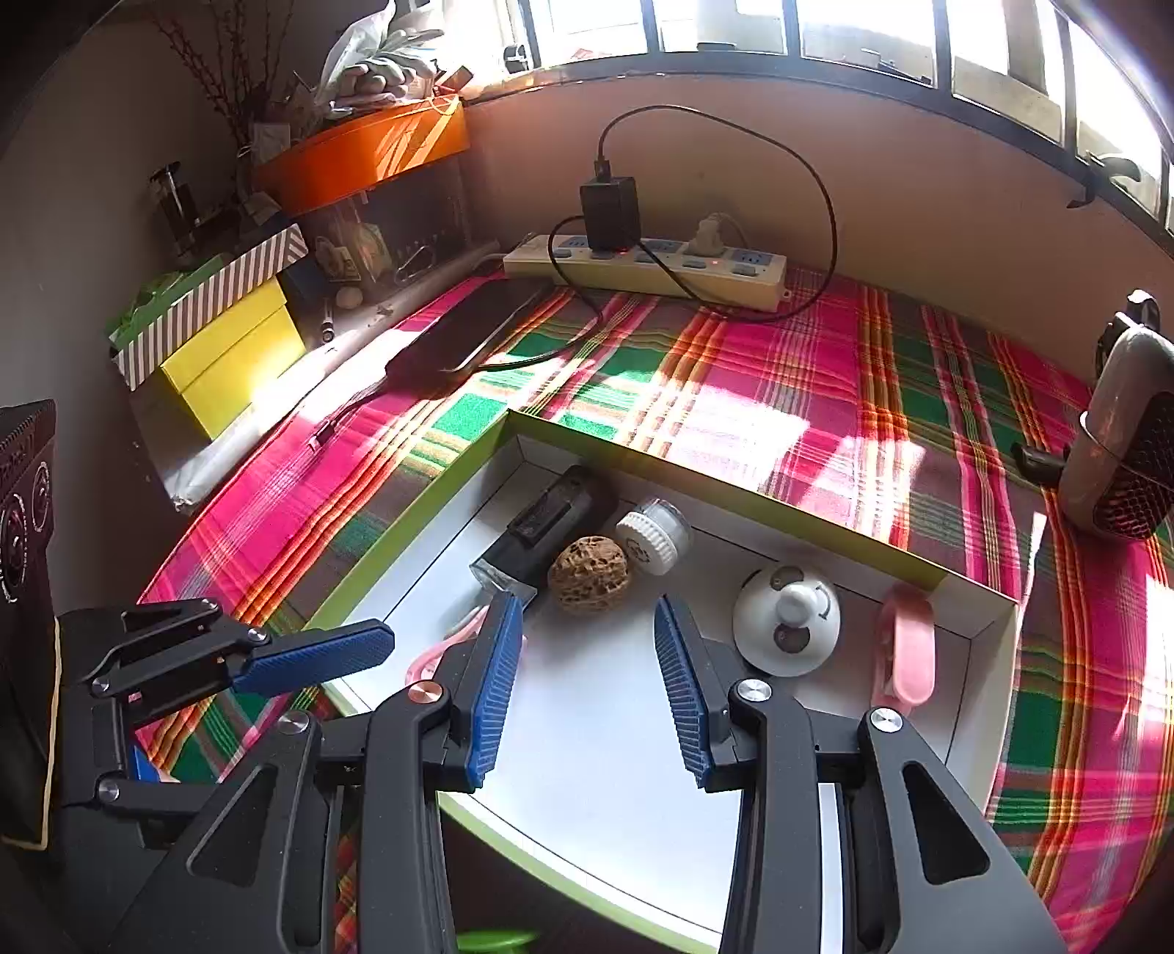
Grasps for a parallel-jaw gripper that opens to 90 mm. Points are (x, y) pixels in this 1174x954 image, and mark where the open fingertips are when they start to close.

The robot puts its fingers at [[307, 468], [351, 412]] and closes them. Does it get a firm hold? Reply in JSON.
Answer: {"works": false, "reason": "finger_hits_object"}

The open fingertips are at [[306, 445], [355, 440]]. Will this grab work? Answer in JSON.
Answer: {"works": true}

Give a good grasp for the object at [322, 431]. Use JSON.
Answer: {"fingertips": [[308, 435], [354, 444]]}

